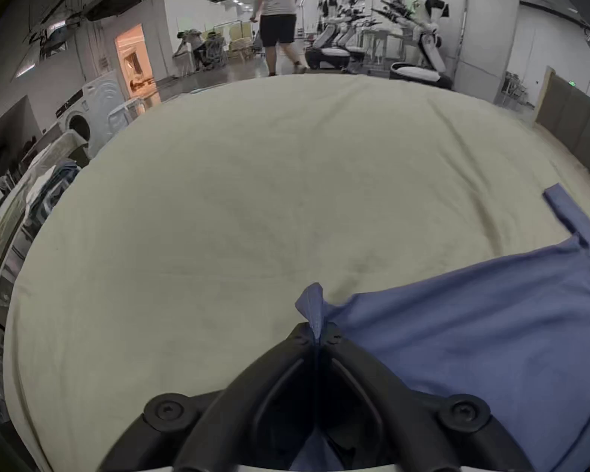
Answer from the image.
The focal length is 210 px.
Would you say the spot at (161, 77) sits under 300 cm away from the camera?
No
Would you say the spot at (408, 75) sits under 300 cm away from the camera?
Yes
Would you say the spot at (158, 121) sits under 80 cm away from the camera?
Yes
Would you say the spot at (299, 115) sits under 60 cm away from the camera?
Yes
